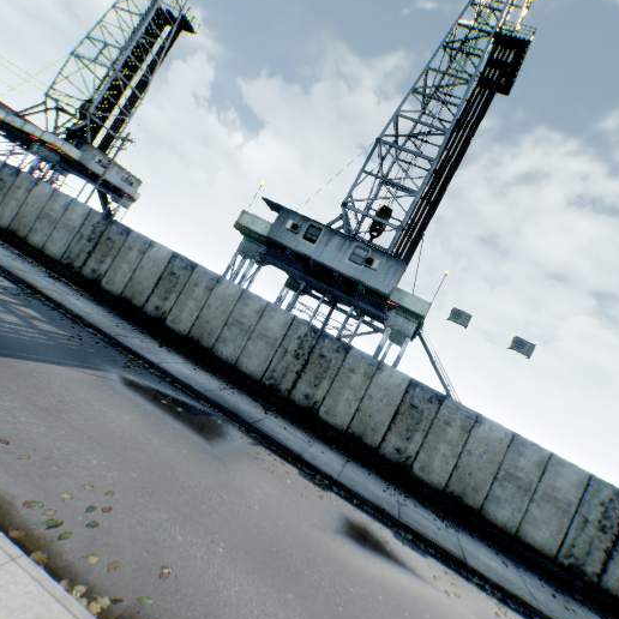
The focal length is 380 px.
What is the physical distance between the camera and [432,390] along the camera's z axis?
44.1ft

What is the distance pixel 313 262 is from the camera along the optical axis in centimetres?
1904

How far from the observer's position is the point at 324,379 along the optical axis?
47.0 ft

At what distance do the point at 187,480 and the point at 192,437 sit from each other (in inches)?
76.1

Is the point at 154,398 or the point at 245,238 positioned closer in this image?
the point at 154,398

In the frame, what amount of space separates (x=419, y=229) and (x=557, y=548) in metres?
16.6

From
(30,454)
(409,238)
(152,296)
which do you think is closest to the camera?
(30,454)

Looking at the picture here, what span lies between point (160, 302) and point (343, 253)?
8.58 m

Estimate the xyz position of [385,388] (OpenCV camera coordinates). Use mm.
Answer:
(2752, 2781, 13794)

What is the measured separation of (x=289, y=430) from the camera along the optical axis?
13.0 m

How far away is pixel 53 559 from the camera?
177 inches

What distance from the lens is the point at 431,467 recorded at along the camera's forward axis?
43.0 feet

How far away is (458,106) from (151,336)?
2177 centimetres

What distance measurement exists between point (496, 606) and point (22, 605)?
30.8 ft

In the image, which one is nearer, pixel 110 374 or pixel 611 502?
pixel 110 374

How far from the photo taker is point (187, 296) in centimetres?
1608

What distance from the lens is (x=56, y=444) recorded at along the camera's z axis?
647cm

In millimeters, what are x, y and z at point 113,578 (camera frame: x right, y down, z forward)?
(-2227, 3062, 4653)

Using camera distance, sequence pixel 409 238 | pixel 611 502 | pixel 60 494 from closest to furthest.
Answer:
pixel 60 494, pixel 611 502, pixel 409 238

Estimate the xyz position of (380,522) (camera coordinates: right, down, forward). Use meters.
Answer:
(1.85, 5.42, 10.07)

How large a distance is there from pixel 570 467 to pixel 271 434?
9.52 meters

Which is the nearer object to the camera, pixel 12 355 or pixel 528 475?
pixel 12 355

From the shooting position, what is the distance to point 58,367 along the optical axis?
919 cm
